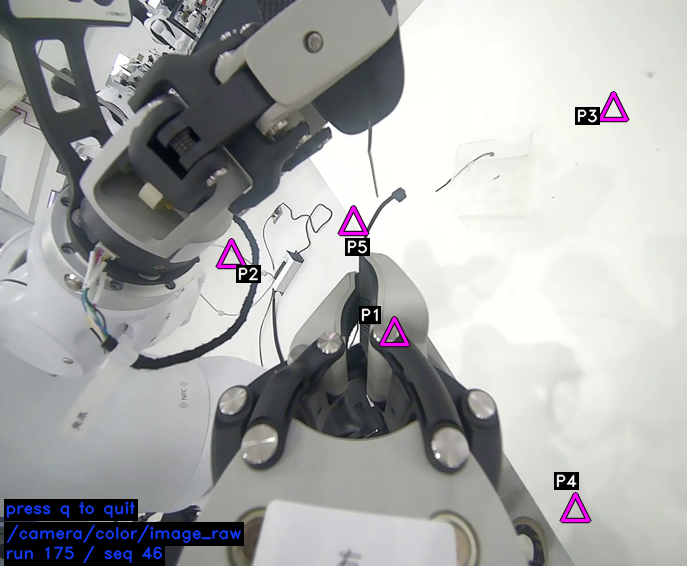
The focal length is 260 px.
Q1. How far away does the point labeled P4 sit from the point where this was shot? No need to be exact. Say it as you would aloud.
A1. twenty-three centimetres

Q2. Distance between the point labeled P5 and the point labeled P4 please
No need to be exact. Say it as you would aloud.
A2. forty-seven centimetres

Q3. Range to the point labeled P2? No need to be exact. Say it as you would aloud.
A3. two hundred twenty-nine centimetres

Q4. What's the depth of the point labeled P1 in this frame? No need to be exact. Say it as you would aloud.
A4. nine centimetres

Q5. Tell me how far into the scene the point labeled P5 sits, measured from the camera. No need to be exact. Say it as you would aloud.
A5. fifty centimetres

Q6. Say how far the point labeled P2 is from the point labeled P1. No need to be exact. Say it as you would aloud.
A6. two hundred forty-nine centimetres

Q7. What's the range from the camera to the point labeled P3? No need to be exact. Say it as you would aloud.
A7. twenty-nine centimetres

